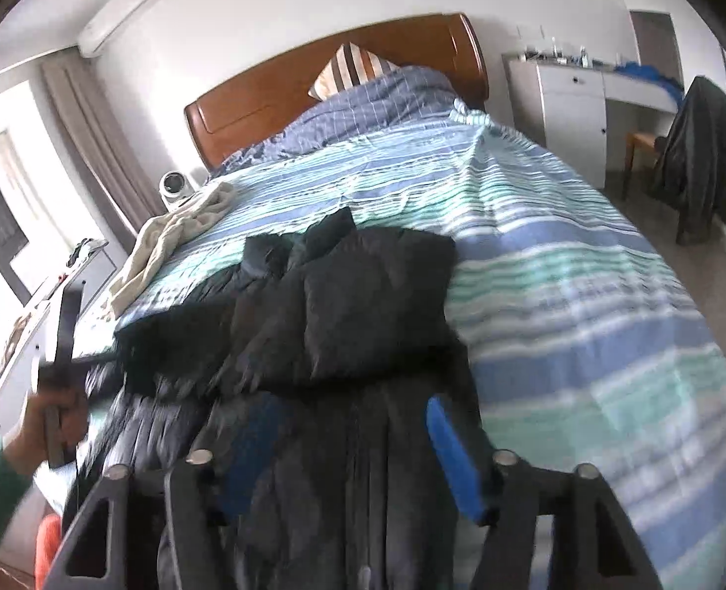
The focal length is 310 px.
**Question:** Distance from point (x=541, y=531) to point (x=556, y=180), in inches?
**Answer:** 26.1 inches

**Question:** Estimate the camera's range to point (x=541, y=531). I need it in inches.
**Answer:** 5.4 inches

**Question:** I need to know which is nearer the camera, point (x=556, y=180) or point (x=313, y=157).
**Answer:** point (x=556, y=180)

